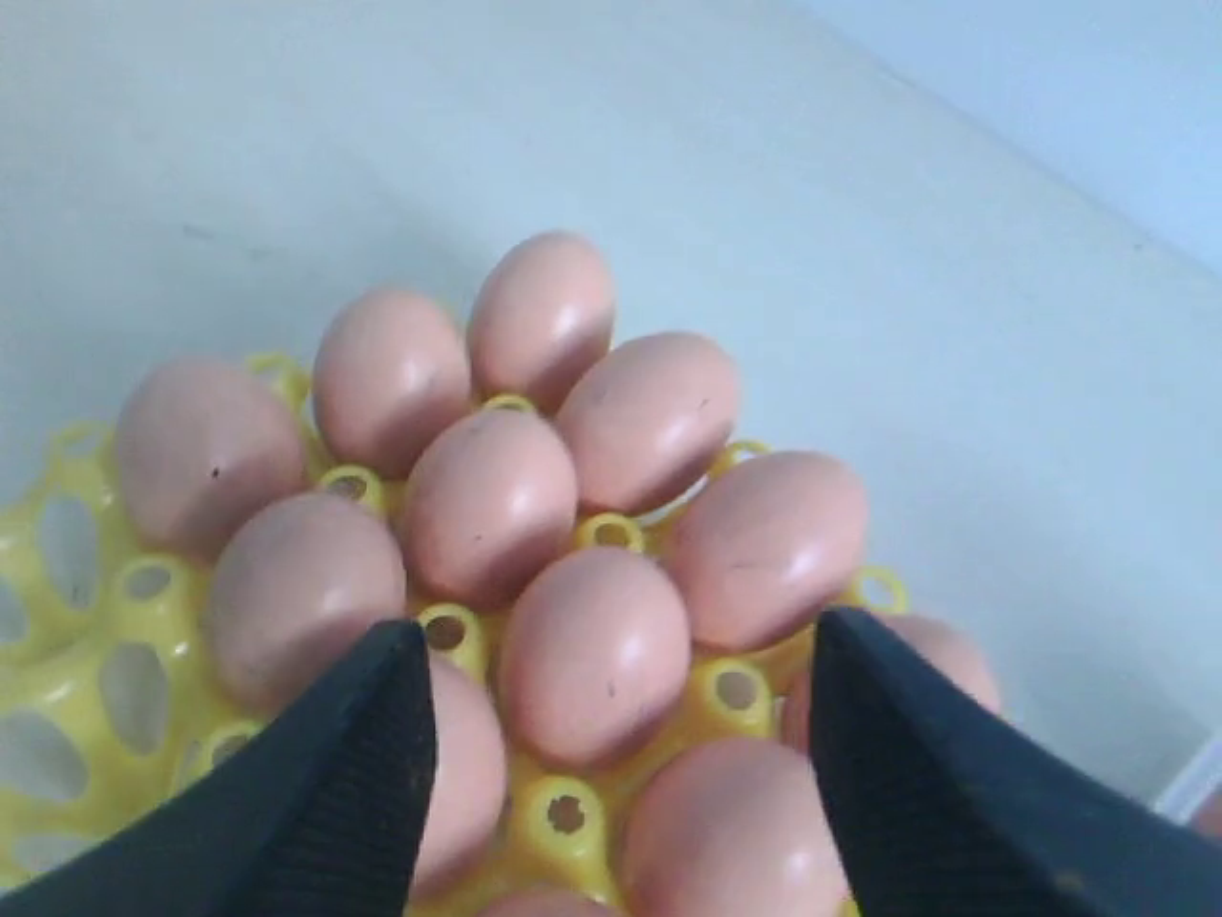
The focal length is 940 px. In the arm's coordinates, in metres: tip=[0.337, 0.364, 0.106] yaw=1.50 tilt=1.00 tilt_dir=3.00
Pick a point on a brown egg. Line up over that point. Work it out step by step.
Brown egg: pixel (210, 449)
Where the gripper would land: (556, 844)
Error right in the image ≈ -0.084 m
Error up in the image ≈ 0.078 m
Image right, in the arm's axes = (cos(yaw), sin(yaw)) = (cos(1.50), sin(1.50)) = (0.071, 0.997)
Image up, in the arm's axes = (-sin(yaw), cos(yaw)) = (-0.997, 0.071)
Move = error right × image right + error up × image up = -0.084 × (0.071, 0.997) + 0.078 × (-0.997, 0.071) = (-0.084, -0.078) m
Goal = tip + move = (0.337, 0.364) + (-0.084, -0.078) = (0.253, 0.286) m
Distance to move = √((-0.084)² + (-0.078)²) = 0.115 m
Lined up already (within 0.02 m)? 0.115 ≥ 0.02, so no
